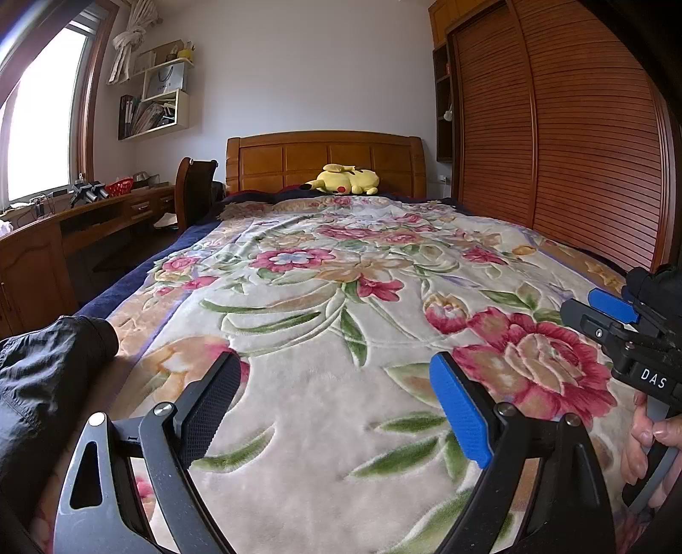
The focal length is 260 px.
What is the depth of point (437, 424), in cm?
21.2
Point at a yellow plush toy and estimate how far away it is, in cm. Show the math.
Position in the image: (337, 180)
Endpoints: (317, 176), (378, 184)
Size in the image = √((378 - 317)² + (184 - 176)²) = 62 px
Actual size ≈ 38.1 cm
Depth = focal length · actual size / size in the image = 260 · 38.1 / 62 = 159.8 cm
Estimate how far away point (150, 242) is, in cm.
112.5
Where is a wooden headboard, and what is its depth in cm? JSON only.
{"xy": [261, 162], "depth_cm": 163.1}
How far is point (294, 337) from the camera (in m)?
0.35
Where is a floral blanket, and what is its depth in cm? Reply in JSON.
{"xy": [335, 298], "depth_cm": 45.4}
